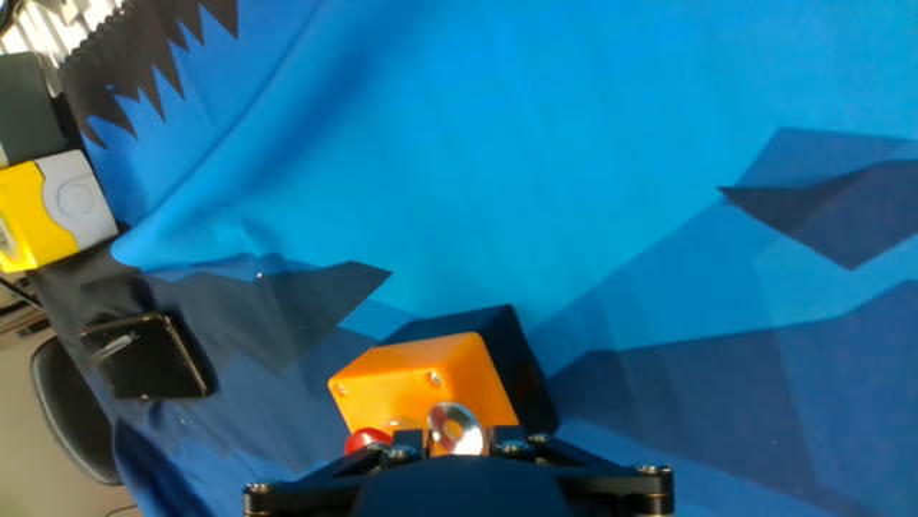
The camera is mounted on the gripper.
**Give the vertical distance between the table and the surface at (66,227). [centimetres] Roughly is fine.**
around 3 cm

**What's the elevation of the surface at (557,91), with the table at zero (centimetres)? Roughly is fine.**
around 0 cm

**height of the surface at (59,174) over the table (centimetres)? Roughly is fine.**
around 2 cm

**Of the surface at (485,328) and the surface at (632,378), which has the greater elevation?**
the surface at (485,328)

